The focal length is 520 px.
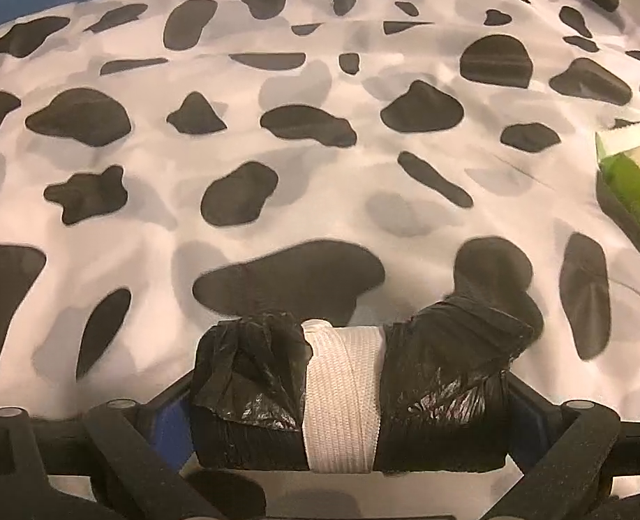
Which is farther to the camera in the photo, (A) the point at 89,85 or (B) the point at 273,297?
(A) the point at 89,85

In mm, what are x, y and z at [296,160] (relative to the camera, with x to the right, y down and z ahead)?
(-16, -69, 357)

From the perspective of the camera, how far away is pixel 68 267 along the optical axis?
28.6cm

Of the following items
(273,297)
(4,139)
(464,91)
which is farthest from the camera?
(464,91)

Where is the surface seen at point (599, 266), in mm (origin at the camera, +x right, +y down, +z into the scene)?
(182, 5, 305)

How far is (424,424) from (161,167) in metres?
0.286

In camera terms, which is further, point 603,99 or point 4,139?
point 603,99

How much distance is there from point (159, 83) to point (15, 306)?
0.699 feet

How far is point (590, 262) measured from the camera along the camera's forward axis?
1.006ft

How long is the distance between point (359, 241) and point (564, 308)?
0.131 m

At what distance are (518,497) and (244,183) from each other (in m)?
0.300

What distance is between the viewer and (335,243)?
31.3 centimetres

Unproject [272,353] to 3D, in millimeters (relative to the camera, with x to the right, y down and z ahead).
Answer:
(-12, 23, 124)

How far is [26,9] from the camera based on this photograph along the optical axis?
47.0 cm

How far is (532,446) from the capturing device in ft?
0.338

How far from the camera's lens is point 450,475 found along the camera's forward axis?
0.245 meters

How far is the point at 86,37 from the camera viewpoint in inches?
16.77

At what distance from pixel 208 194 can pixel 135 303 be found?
3.84 inches

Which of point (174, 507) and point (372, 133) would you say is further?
point (372, 133)

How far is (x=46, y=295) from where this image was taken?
274mm

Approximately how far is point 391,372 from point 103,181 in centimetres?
28.2

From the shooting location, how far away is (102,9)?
0.479 m

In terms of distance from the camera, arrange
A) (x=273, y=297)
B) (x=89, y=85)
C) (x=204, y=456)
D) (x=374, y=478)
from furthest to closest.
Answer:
(x=89, y=85), (x=273, y=297), (x=374, y=478), (x=204, y=456)
